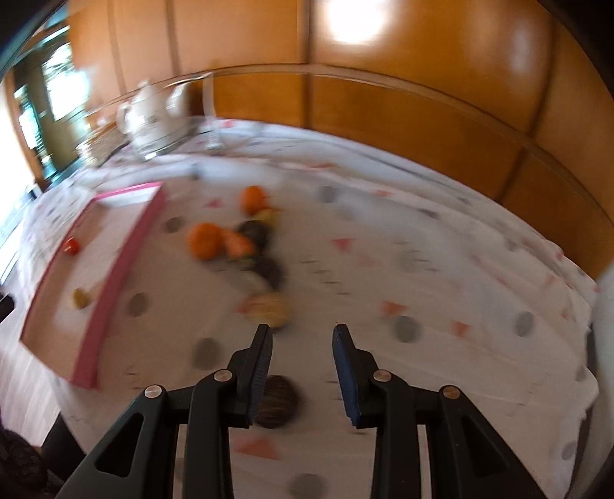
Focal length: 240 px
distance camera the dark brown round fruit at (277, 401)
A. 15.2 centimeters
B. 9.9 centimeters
A.
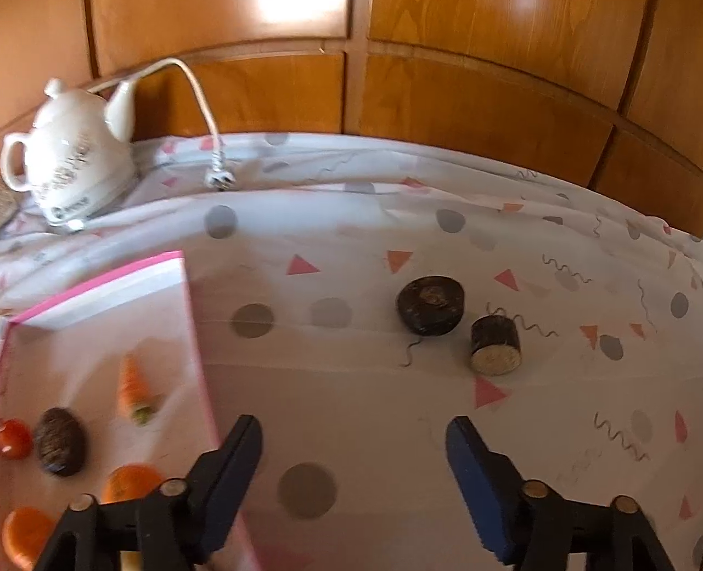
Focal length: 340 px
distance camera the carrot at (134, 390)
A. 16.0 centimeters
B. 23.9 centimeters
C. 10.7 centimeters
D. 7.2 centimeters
A.
